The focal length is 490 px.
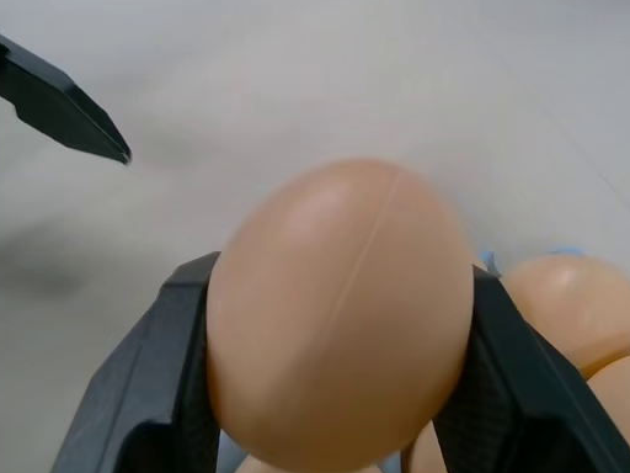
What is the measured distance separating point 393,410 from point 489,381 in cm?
1.3

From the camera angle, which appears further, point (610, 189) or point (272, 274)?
point (610, 189)

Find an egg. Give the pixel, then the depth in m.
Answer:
(337, 312), 0.060 m

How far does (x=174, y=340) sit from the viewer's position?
0.063 metres

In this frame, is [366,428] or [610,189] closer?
[366,428]

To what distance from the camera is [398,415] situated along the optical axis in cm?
6.4

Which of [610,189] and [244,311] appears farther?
[610,189]

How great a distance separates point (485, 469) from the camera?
65 mm

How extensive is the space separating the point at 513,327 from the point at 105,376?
0.177ft

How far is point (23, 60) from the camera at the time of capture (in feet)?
0.539

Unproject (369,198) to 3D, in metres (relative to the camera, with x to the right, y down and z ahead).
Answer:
(0.007, -0.005, 0.067)

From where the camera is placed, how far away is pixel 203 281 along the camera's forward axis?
7.3cm

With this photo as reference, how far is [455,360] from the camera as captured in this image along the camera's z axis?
67mm

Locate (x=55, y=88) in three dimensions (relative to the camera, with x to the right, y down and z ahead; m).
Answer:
(-0.091, -0.052, 0.166)

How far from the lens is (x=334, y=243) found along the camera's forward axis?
63 mm

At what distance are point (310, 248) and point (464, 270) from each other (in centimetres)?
2.3

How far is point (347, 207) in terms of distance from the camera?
2.58 inches
